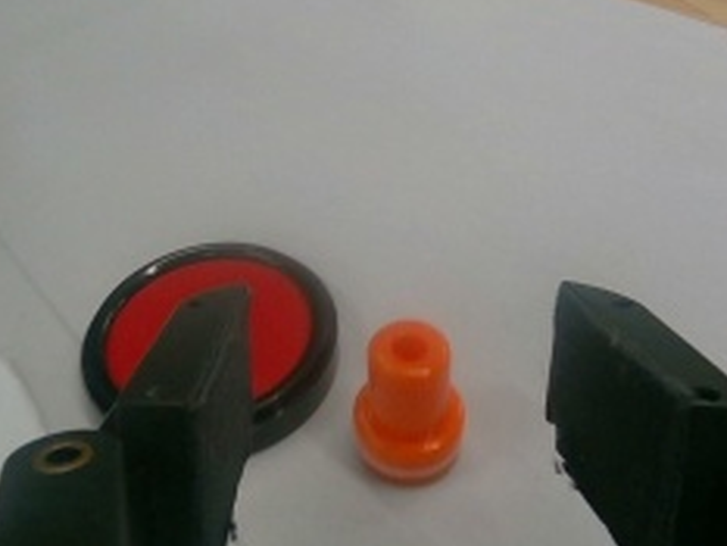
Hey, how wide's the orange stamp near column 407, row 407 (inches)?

about 1.0 in

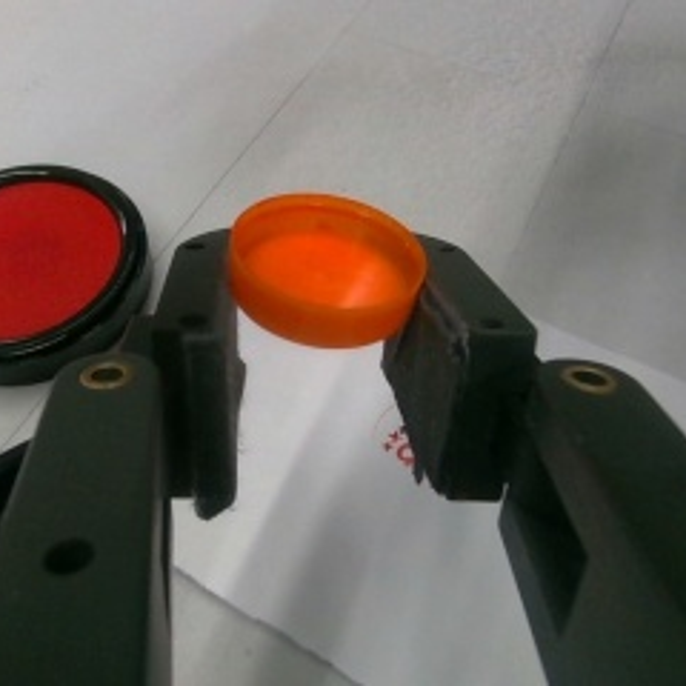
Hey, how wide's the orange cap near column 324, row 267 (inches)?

about 1.0 in

